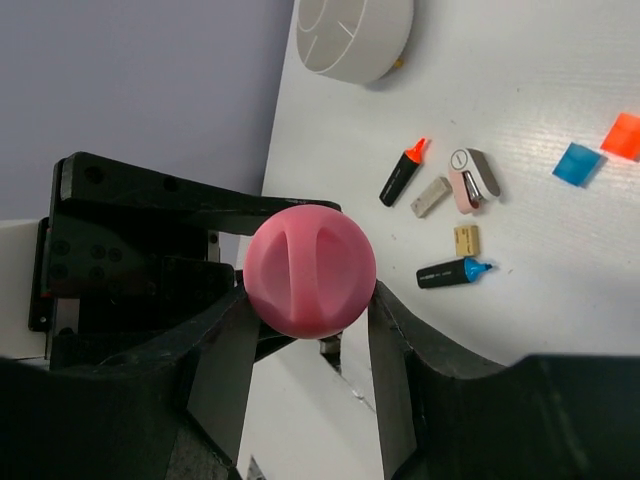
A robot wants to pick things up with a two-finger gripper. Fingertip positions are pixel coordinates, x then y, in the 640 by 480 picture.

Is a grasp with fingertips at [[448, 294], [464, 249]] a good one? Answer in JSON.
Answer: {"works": false, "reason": "finger_hits_object"}

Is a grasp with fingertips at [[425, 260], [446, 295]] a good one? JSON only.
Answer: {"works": true}

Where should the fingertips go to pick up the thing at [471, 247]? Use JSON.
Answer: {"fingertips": [[443, 251], [470, 295]]}

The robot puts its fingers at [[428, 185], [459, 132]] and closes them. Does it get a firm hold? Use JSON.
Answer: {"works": false, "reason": "misses"}

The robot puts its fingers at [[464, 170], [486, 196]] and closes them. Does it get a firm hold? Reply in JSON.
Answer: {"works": false, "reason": "too_narrow"}

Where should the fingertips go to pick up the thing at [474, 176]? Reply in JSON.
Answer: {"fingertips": [[451, 194], [498, 166]]}

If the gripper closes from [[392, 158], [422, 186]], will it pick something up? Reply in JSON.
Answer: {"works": true}

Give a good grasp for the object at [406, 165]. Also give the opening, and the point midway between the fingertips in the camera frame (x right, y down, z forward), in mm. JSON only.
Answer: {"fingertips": [[389, 167], [415, 191]], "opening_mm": 58, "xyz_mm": [94, -75, 503]}

